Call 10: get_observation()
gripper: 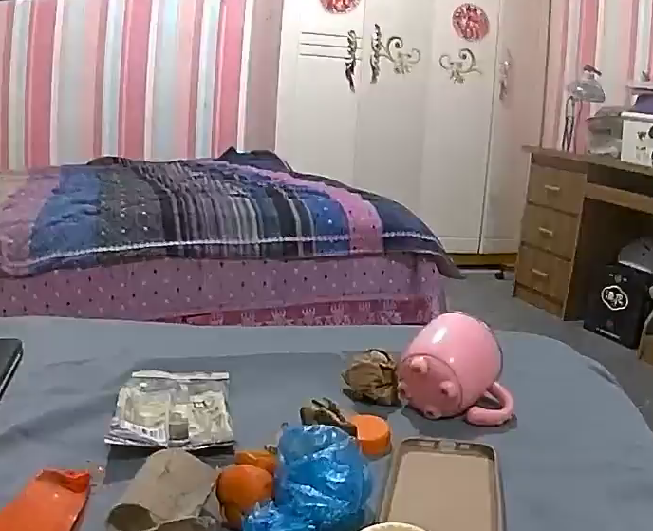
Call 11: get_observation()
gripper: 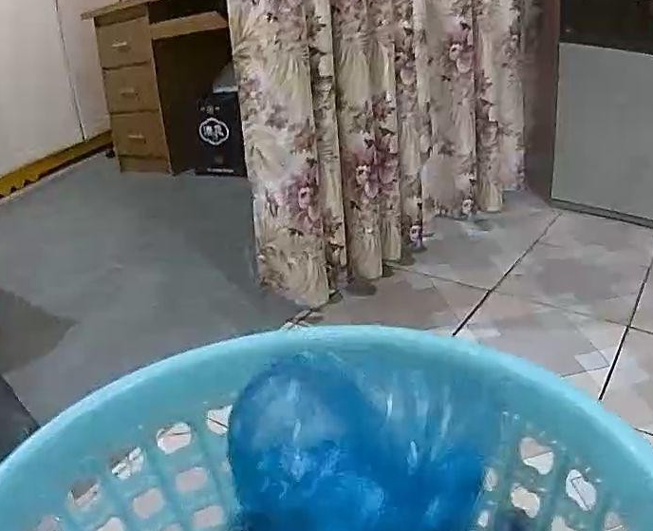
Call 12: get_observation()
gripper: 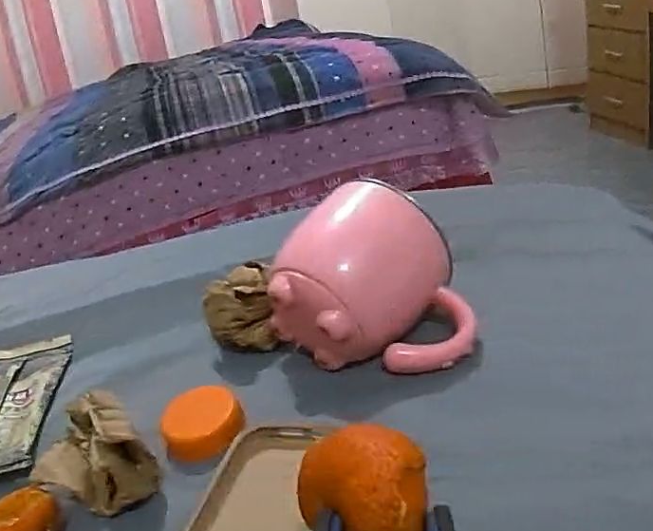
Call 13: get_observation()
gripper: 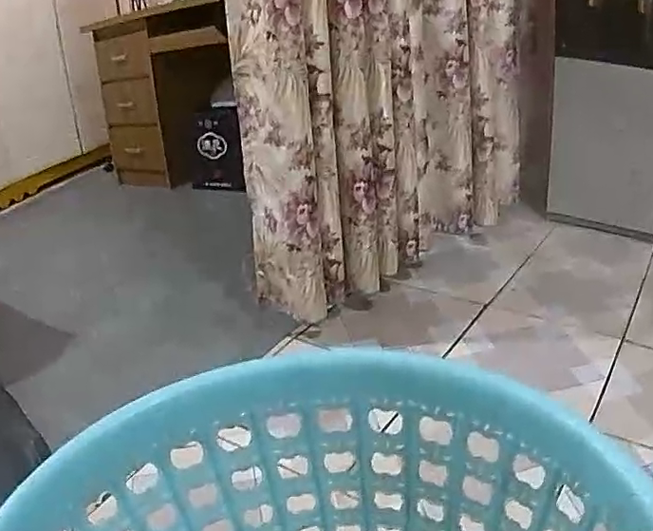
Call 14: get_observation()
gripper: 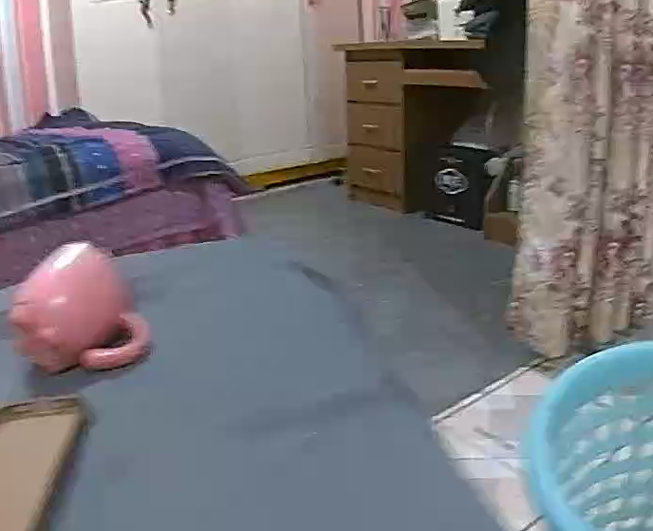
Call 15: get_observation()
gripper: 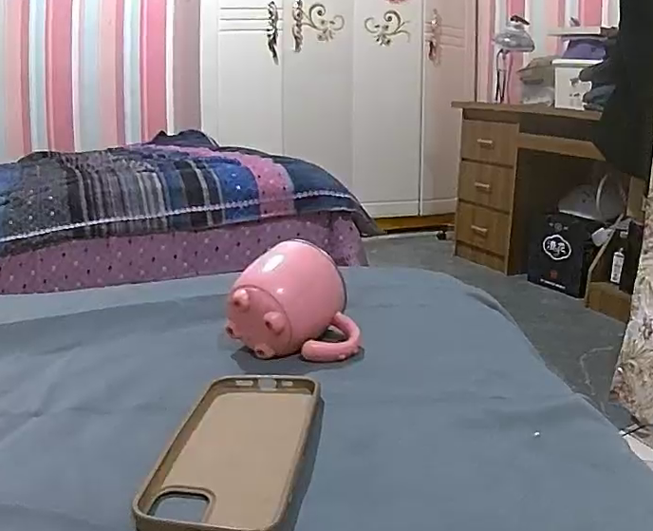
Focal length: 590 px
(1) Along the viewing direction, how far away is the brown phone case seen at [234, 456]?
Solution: roughly 31 cm
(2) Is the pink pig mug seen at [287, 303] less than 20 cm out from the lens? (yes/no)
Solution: no
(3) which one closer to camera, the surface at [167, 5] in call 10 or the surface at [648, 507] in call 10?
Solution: the surface at [648, 507] in call 10
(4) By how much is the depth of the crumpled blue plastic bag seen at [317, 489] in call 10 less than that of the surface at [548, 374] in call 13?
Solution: 71 cm
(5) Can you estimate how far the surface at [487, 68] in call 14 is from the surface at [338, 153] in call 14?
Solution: roughly 158 cm
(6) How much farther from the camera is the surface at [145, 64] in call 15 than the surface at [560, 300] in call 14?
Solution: 187 cm
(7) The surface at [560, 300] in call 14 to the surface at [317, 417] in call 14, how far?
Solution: roughly 99 cm
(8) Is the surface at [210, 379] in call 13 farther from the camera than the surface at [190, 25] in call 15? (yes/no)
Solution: no
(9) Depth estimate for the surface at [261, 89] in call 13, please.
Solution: roughly 97 cm
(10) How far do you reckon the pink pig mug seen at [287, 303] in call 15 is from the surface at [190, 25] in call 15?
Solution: roughly 287 cm
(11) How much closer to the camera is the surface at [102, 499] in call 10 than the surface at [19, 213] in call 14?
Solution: 81 cm
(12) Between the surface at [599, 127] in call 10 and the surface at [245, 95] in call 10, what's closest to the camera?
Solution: the surface at [599, 127] in call 10
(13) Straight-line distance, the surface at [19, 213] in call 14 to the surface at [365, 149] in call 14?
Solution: roughly 172 cm
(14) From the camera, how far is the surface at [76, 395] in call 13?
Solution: roughly 112 cm
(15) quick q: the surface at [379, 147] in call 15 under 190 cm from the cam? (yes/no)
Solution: no
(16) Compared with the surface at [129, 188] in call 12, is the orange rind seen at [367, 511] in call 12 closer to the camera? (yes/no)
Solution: yes
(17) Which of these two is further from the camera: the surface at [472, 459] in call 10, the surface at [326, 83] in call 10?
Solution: the surface at [326, 83] in call 10
